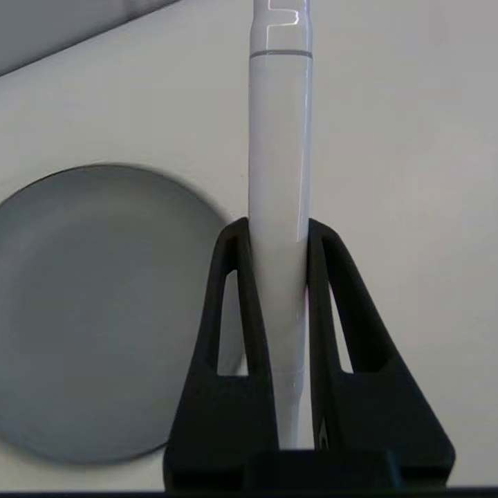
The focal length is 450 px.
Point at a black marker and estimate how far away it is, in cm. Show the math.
Location: (279, 173)
Opposite edges: (249, 223), (308, 224)
Size in the image = √((308 − 249)² + (224 − 223)²) = 59 px
Real size ≈ 1.5 cm
Depth = focal length × real size ÷ size in the image = 450 × 1.5 ÷ 59 = 11.4 cm
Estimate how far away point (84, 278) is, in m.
0.348
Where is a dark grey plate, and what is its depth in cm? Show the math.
Location: (75, 310)
Opposite edges: (33, 452), (112, 165)
Size in the image = √((112 − 33)² + (452 − 165)²) = 298 px
Real size ≈ 21.9 cm
Depth = focal length × real size ÷ size in the image = 450 × 21.9 ÷ 298 = 33.1 cm
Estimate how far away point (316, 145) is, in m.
0.411
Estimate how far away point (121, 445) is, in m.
0.303
